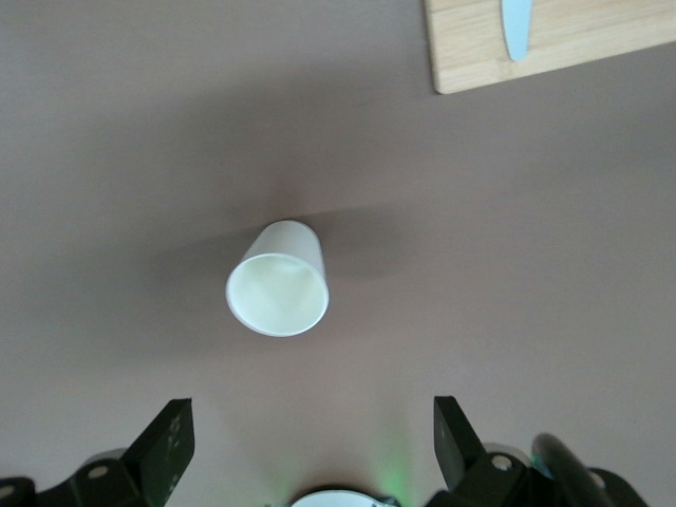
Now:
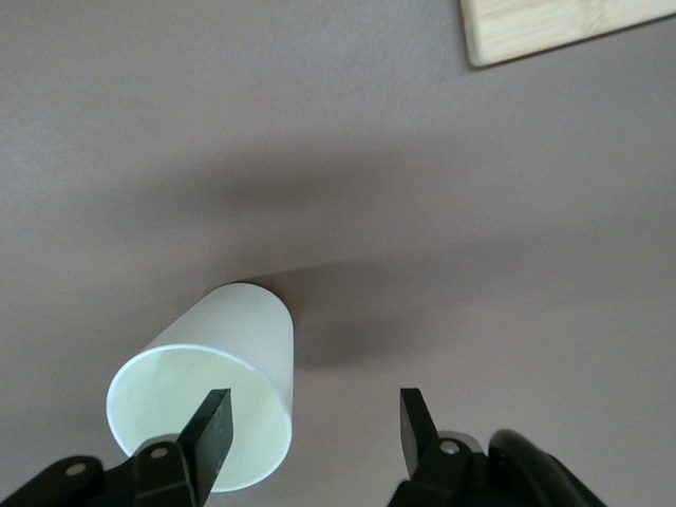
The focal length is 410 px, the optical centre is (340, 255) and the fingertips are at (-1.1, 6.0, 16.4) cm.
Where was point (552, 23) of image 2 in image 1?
[482, 74]
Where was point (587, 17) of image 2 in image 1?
[501, 71]
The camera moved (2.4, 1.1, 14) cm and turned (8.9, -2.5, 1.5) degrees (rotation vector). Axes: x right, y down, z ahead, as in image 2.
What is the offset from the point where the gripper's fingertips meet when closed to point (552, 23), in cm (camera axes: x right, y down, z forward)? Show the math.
Match in image 1: (482, 74)
Lens distortion: small
Without the rotation = (482, 74) rotated by (-8.9, 2.5, -1.5) degrees = (490, 140)
Disparity in y = 140 - 23 = 117 px
Pixels from centre = 140 - 255 = -115 px
Depth = (focal length * move down - pixels from centre * move ahead) / disparity = (410 * 1.1 - (-115) * 14) / 117 = (451 - (-1610)) / 117 = 2061 / 117 = 17.6 cm
Right of the camera ≈ 9.2 cm
Down from the camera ≈ -10.1 cm
From the fingertips = (right, down, depth) - fingertips = (9.2, -10.1, 17.6) - (-1.1, 6.0, 16.4) = (10.3, -16.1, 1.2) cm
If I closed now, would that point be between the fingertips? no
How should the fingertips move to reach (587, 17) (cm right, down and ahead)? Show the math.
Match in image 1: (501, 71)
Lens distortion: small
Without the rotation = (501, 71) rotated by (-8.9, 2.5, -1.5) degrees = (508, 136)
Disparity in y = 136 - 17 = 119 px
Pixels from centre = 136 - 255 = -119 px
Depth = (focal length * move down - pixels from centre * move ahead) / disparity = (410 * 1.1 - (-119) * 14) / 119 = (451 - (-1666)) / 119 = 2117 / 119 = 17.8 cm
Right of the camera ≈ 10.9 cm
Down from the camera ≈ -10.5 cm
From the fingertips = (right, down, depth) - fingertips = (10.9, -10.5, 17.8) - (-1.1, 6.0, 16.4) = (12.0, -16.5, 1.4) cm
If I closed now, would that point be between the fingertips? no
